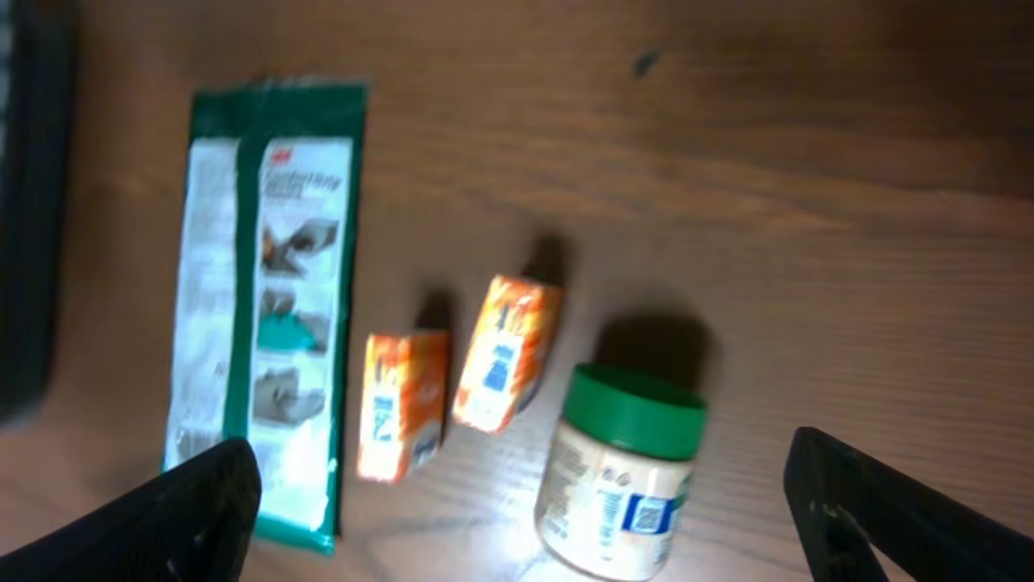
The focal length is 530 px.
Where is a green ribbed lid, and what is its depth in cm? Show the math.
Location: (630, 409)
Edge pixels: (569, 394), (701, 430)
Apparent size = √((701 − 569)² + (430 − 394)²) = 137 px
Real size ≈ 6.0 cm
Distance = focal length × real size / apparent size = 530 × 6.0 / 137 = 23.2 cm
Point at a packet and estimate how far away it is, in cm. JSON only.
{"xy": [267, 248], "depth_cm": 33.7}
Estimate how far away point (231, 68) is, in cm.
36.0
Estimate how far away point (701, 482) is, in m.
0.277
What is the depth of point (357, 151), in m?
0.330
